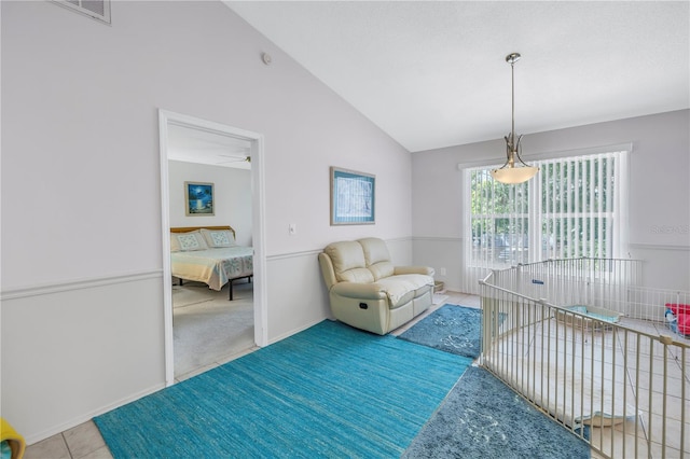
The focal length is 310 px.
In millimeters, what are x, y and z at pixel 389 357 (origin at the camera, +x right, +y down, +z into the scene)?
(418, 1194, 2883)

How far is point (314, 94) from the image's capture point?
3.72 metres

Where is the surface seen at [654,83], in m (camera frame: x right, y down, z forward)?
(3.20, -1.51, 3.18)

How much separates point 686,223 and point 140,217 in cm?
564

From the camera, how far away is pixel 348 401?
2.21 metres

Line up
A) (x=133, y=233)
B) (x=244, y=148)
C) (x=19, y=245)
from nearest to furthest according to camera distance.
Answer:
(x=19, y=245)
(x=133, y=233)
(x=244, y=148)

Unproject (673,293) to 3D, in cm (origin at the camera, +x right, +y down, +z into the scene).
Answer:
(390, 76, 367)

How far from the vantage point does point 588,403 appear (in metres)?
2.12

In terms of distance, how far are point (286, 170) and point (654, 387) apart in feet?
12.1

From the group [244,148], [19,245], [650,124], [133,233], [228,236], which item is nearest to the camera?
[19,245]

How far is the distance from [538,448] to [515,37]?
10.1ft

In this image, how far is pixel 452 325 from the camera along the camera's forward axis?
3660 mm

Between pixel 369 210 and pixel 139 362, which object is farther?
pixel 369 210

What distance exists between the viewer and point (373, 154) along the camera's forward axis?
477 centimetres

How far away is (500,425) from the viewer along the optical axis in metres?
1.96

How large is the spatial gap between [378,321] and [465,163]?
10.4ft

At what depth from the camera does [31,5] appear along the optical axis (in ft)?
6.04

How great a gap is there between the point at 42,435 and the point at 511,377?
10.4 feet

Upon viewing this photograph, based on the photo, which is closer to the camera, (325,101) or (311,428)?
(311,428)

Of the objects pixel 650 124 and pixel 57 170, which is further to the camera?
pixel 650 124

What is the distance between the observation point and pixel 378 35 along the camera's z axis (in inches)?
113

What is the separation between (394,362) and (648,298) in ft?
11.3

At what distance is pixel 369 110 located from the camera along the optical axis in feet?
14.4
